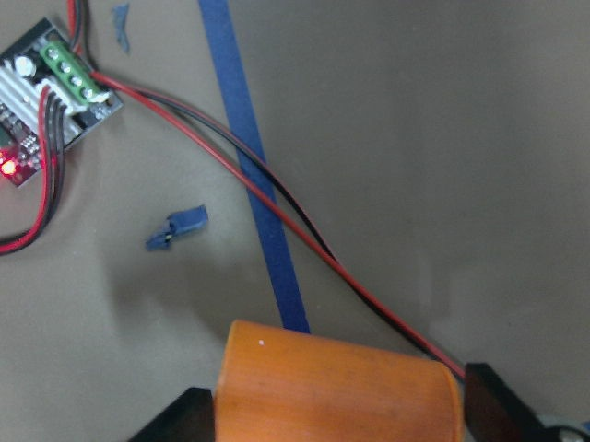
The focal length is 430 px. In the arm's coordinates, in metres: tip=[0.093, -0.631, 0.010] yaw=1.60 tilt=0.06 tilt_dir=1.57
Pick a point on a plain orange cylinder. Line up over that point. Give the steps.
Plain orange cylinder: at (289, 386)
Where the gripper would land: (330, 375)
Gap right in the image ≈ -0.017 m
Gap up in the image ≈ 0.010 m (measured in the arm's xy plane; from this camera angle, the point appears below the landing spot)
Image right, in the arm's axes = (cos(yaw), sin(yaw)) = (cos(1.60), sin(1.60)) = (-0.029, 1.000)
Image up, in the arm's axes = (-sin(yaw), cos(yaw)) = (-1.000, -0.029)
Move = gap right * image right + gap up * image up = -0.017 * (-0.029, 1.000) + 0.010 * (-1.000, -0.029) = (-0.010, -0.017) m
New position = tip + move = (0.093, -0.631) + (-0.010, -0.017) = (0.083, -0.648) m
Distance to move = sqrt((-0.010)^2 + (-0.017)^2) = 0.01972 m
Lined up before the move (within 0.02 m)? 0.01972 < 0.02, so yes
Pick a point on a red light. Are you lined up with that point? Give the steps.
Red light: at (9, 168)
Where the gripper would land: (330, 375)
Gap right in the image ≈ -0.114 m
Gap up in the image ≈ 0.080 m
Image right, in the arm's axes = (cos(yaw), sin(yaw)) = (cos(1.60), sin(1.60)) = (-0.029, 1.000)
Image up, in the arm's axes = (-sin(yaw), cos(yaw)) = (-1.000, -0.029)
Move = gap right * image right + gap up * image up = -0.114 * (-0.029, 1.000) + 0.080 * (-1.000, -0.029) = (-0.077, -0.116) m
New position = tip + move = (0.093, -0.631) + (-0.077, -0.116) = (0.016, -0.747) m
Distance to move = sqrt((-0.077)^2 + (-0.116)^2) = 0.139 m
Lined up (within 0.02 m)? 0.139 >= 0.02, so no
